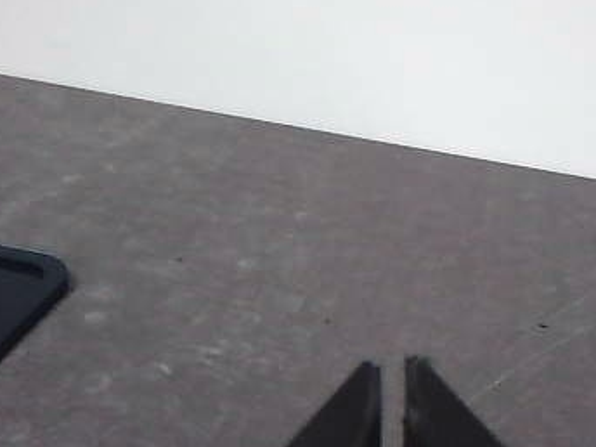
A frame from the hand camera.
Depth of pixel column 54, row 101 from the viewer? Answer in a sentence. The estimated depth of pixel column 54, row 101 from the camera is 73 cm.
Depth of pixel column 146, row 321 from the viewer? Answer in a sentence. The estimated depth of pixel column 146, row 321 from the camera is 43 cm.
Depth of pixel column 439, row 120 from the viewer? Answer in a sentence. The estimated depth of pixel column 439, row 120 from the camera is 71 cm.
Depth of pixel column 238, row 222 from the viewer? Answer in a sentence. The estimated depth of pixel column 238, row 222 from the camera is 55 cm.
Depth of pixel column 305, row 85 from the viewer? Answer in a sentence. The estimated depth of pixel column 305, row 85 from the camera is 72 cm.
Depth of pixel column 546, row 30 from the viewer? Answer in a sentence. The estimated depth of pixel column 546, row 30 from the camera is 65 cm.
